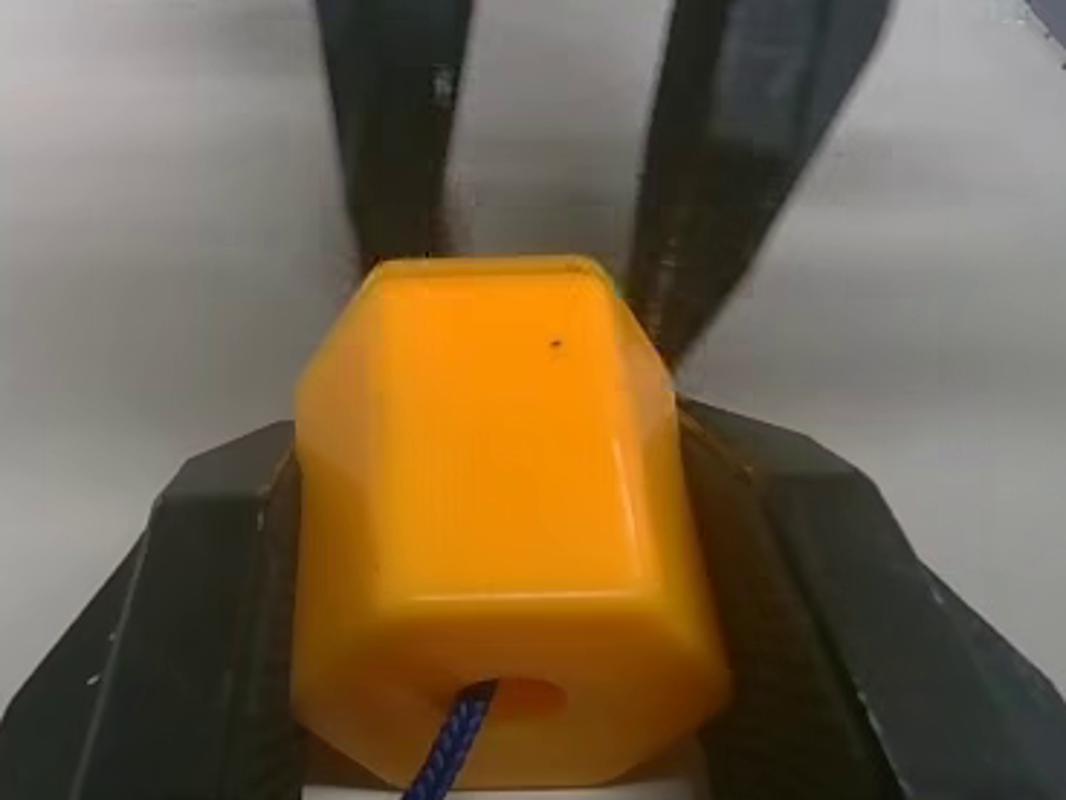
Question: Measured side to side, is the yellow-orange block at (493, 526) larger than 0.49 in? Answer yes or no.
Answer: yes

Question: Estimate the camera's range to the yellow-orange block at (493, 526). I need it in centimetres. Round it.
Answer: 7 cm

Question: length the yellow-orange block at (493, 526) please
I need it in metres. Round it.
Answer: 0.04 m

